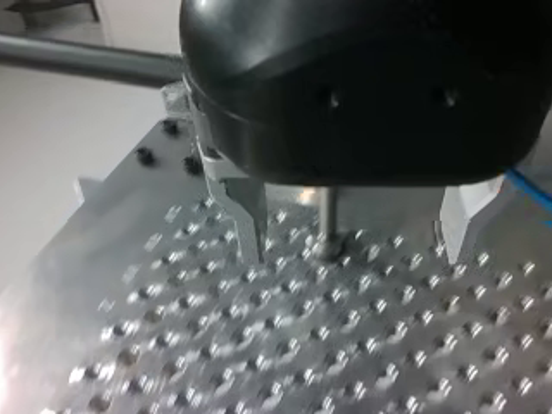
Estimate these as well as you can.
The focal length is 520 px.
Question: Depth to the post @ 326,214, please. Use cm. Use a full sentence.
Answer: Relative to the camera, the post @ 326,214 sits at a depth of 23.5 centimetres.

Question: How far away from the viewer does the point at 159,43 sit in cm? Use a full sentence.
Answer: The distance from the camera to the point at 159,43 is 182.5 centimetres.

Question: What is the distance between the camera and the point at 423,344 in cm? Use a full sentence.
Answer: The depth of the point at 423,344 is 20.9 centimetres.

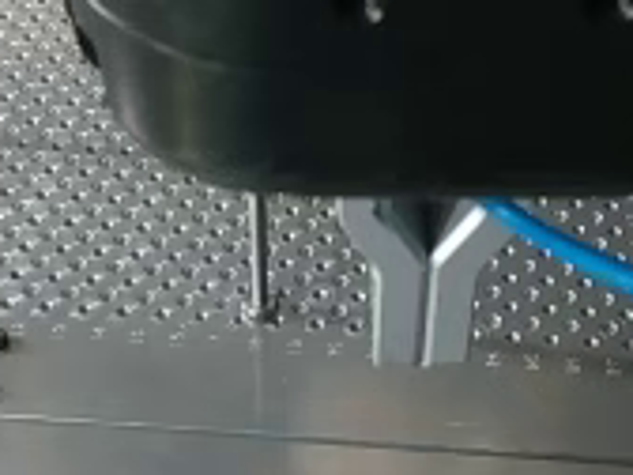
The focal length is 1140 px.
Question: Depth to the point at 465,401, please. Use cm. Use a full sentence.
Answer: Relative to the camera, the point at 465,401 sits at a depth of 55.4 centimetres.

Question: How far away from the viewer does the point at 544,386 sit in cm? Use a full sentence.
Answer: The distance from the camera to the point at 544,386 is 56.2 centimetres.

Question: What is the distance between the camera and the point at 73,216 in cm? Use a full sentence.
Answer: The depth of the point at 73,216 is 63.6 centimetres.

